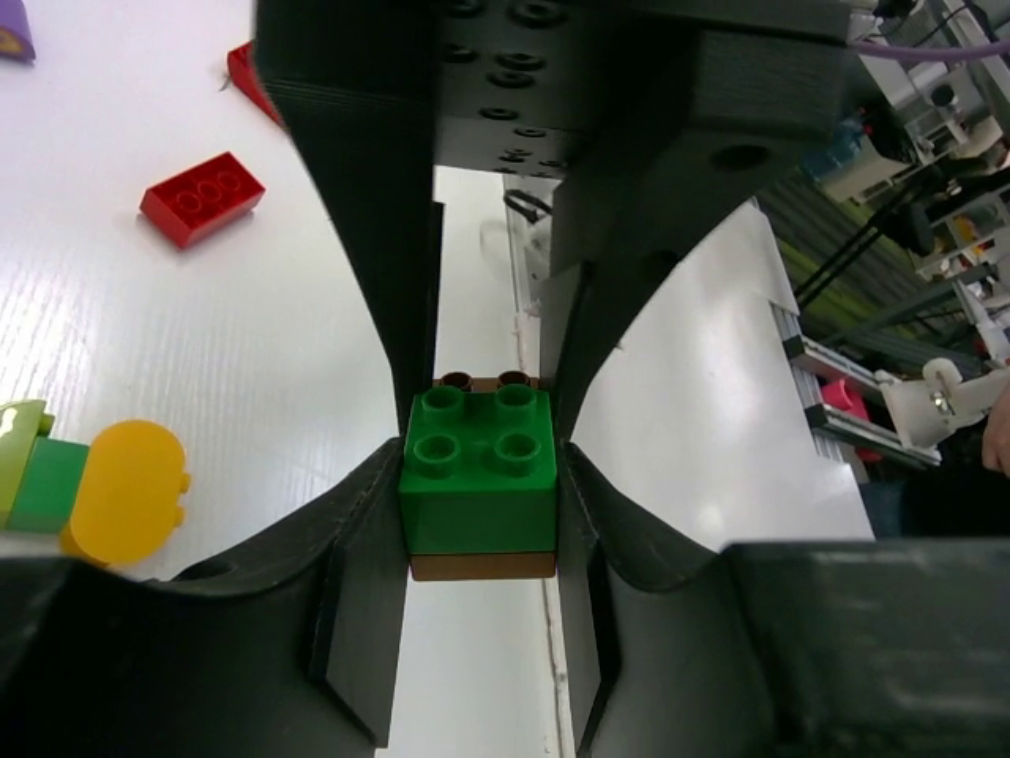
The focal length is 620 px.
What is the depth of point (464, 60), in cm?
9.1
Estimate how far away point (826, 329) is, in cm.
328.6
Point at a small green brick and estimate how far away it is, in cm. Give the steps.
Pixel: (43, 504)
Opposite edges: (35, 531), (62, 443)
Size in the image = √((62 − 35)² + (531 − 443)²) = 92 px
True size ≈ 3.6 cm
Distance = focal length × true size ÷ size in the image = 620 × 3.6 ÷ 92 = 24.3 cm
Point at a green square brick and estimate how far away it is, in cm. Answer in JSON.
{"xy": [478, 482], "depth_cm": 12.2}
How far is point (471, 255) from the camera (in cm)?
52.1
